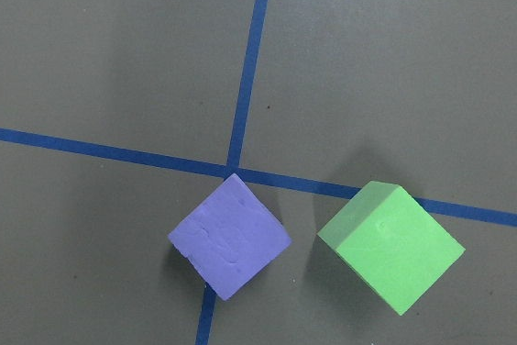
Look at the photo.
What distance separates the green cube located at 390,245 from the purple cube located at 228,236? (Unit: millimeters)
I get 105 mm.

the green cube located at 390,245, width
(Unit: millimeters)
About 79 mm.

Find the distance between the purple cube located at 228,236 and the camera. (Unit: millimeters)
Approximately 281 mm.

